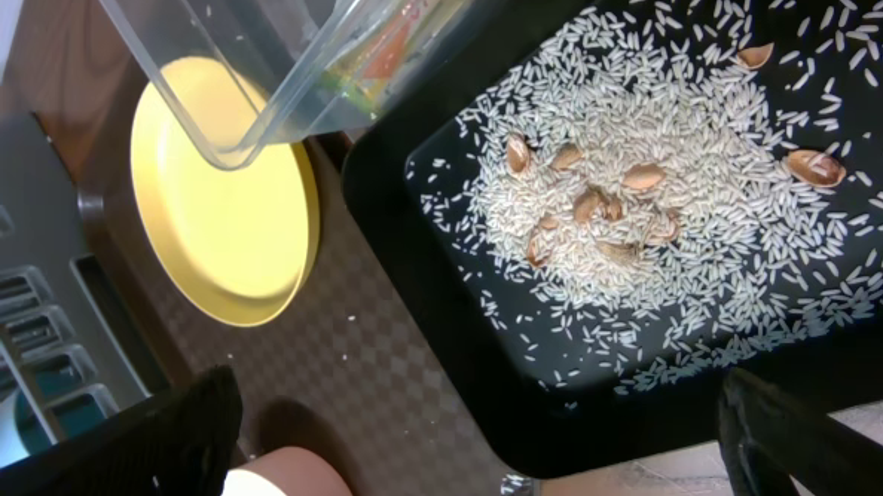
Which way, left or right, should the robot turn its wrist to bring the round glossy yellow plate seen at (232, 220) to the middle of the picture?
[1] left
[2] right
[1] left
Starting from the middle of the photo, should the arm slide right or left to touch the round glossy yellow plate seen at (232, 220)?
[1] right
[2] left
[2] left
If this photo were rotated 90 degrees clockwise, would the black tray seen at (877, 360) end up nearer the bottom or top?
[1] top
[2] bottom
[2] bottom
